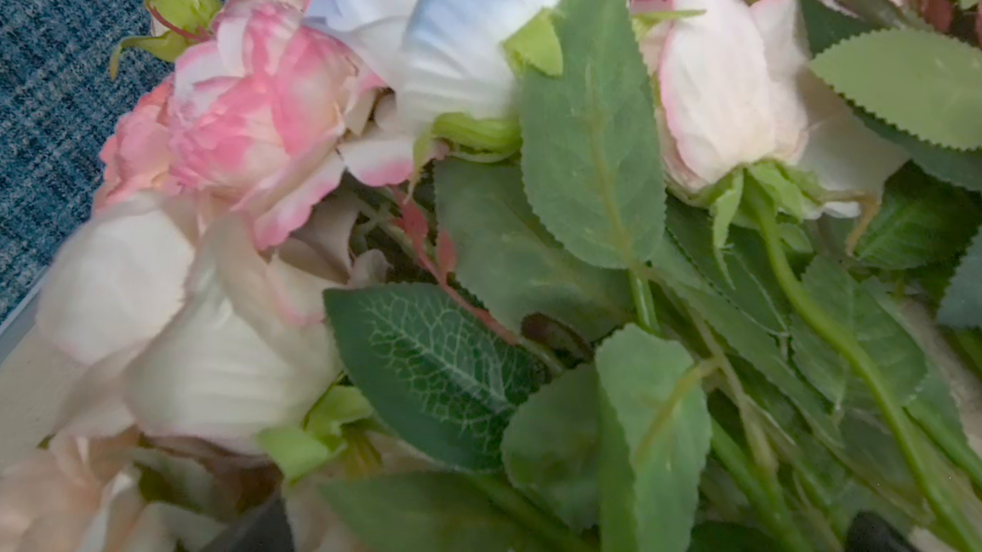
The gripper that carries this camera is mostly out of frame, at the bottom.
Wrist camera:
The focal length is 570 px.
Prompt: my fingertips and the cream rose stem at [922, 471], less than 0.1m apart? (yes/no)
Response: yes

